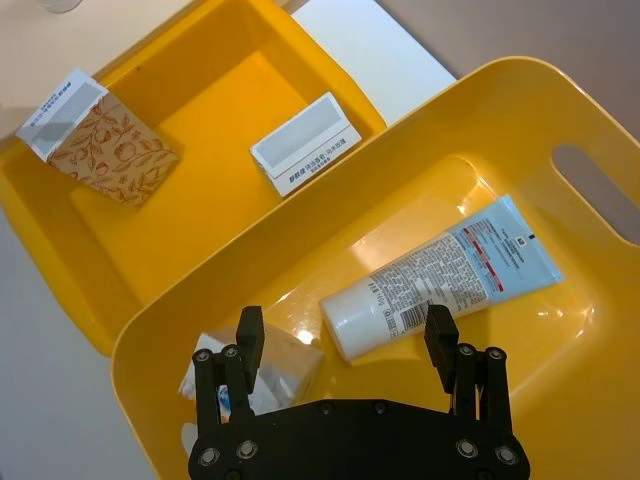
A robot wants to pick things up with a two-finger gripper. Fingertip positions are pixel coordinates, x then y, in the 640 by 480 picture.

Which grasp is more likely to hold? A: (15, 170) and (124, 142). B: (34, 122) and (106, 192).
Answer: B

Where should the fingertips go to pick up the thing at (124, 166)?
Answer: [[42, 172], [151, 119]]

